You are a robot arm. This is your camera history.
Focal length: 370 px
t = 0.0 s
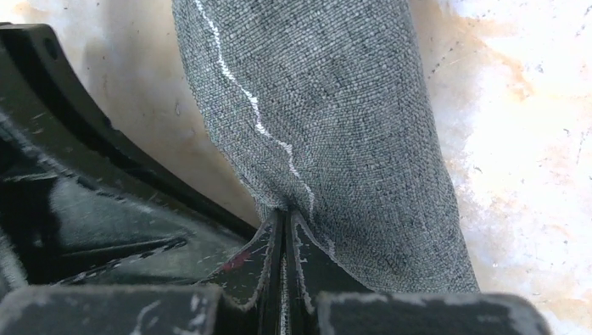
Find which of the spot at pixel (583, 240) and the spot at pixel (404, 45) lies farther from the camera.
spot at pixel (583, 240)
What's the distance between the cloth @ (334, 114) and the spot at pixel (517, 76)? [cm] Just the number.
6.3
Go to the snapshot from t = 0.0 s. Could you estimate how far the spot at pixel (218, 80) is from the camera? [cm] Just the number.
11.7
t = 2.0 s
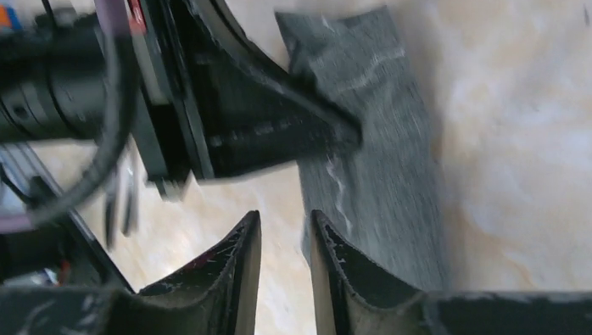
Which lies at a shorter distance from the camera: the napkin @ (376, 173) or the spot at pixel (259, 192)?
napkin @ (376, 173)
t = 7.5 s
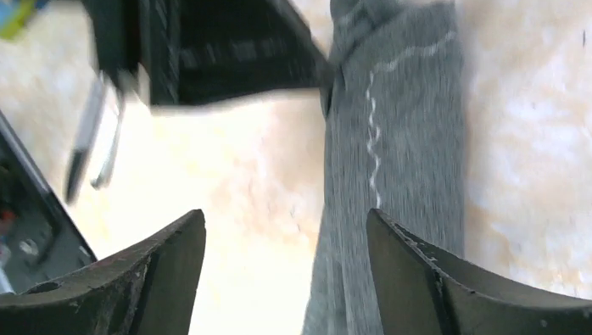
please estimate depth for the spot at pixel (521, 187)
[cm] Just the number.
19.7
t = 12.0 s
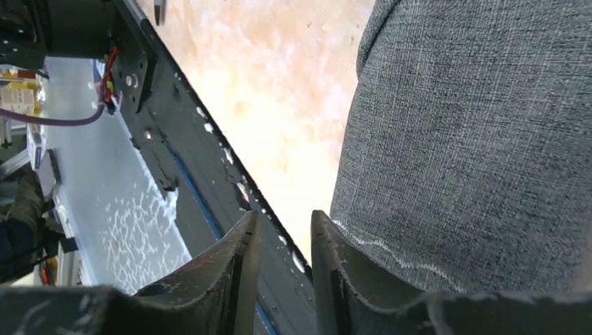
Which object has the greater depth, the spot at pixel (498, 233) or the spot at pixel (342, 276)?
spot at pixel (498, 233)
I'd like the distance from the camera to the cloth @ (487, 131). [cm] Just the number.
11.8
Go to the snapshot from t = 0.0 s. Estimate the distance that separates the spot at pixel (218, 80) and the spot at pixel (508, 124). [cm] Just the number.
9.8
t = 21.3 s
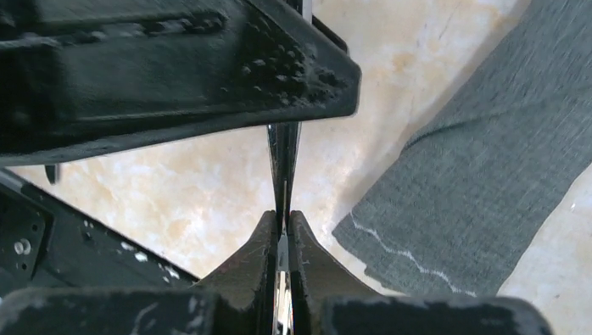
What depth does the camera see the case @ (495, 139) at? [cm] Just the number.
20.4
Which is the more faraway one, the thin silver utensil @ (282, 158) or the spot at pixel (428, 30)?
spot at pixel (428, 30)
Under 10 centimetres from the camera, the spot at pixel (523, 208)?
no
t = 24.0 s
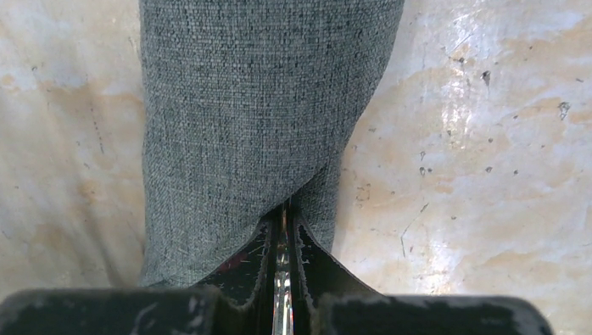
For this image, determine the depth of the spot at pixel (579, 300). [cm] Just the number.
16.6
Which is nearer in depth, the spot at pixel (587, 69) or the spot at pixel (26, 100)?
spot at pixel (587, 69)
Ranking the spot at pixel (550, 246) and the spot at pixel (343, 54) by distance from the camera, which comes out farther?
spot at pixel (550, 246)
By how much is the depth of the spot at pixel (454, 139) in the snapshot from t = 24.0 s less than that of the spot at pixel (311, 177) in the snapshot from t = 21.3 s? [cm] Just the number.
12.6
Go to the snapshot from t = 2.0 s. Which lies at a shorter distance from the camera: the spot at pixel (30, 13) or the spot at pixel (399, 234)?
spot at pixel (399, 234)
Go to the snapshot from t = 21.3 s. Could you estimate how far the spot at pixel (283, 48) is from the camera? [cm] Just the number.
8.0
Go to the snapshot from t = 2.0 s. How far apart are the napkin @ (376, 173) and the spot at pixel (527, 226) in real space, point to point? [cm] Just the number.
7.3
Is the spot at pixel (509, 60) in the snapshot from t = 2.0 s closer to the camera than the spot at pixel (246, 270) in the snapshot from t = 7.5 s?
yes
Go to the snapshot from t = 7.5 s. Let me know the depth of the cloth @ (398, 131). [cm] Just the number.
20.0
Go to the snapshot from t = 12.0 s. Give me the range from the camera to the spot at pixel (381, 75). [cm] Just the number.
13.9
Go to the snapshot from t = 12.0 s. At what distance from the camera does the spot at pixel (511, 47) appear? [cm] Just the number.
11.1
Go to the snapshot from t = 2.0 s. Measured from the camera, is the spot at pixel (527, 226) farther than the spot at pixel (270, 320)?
no
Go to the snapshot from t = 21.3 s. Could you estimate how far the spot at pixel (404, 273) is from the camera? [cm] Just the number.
22.1
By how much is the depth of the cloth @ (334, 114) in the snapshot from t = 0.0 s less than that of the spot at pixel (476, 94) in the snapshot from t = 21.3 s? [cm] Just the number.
9.5
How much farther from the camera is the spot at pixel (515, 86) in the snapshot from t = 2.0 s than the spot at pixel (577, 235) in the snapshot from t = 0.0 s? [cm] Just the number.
3.8
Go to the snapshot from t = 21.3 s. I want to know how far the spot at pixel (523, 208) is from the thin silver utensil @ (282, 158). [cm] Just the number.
16.7
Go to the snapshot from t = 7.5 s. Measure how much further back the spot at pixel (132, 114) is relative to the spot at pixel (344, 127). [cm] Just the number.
11.3
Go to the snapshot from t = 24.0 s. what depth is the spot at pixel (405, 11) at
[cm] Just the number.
12.1
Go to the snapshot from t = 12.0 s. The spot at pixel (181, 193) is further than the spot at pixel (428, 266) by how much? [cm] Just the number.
19.3
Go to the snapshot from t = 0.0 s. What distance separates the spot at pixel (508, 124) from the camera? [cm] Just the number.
12.3
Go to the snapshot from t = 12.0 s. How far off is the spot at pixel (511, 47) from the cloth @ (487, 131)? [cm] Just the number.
2.6
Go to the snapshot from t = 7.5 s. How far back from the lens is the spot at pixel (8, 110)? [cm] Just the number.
41.6
